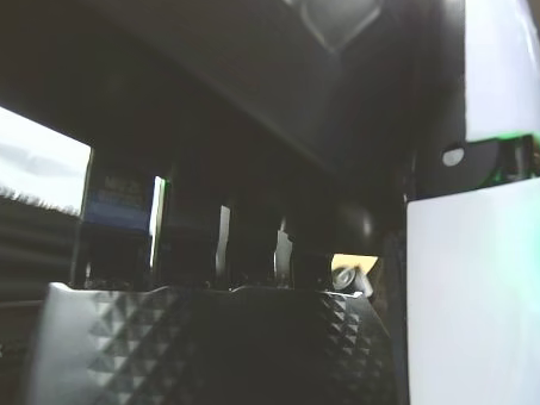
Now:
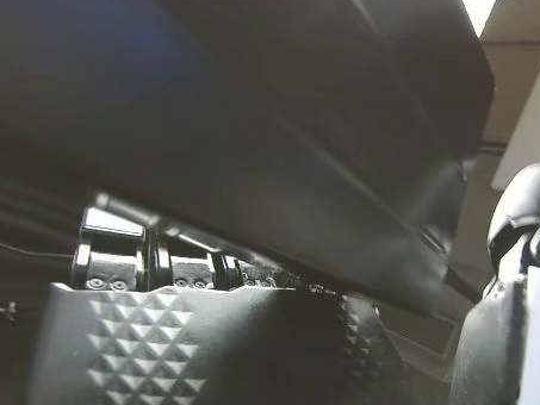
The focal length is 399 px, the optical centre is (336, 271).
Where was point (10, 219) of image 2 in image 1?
out of view
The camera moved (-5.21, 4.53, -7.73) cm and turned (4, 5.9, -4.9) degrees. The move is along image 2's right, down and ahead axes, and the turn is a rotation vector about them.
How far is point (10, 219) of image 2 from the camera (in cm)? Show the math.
Same point in image 1: out of view, so can't triangulate
Depth by eye ≈ 60.9 cm
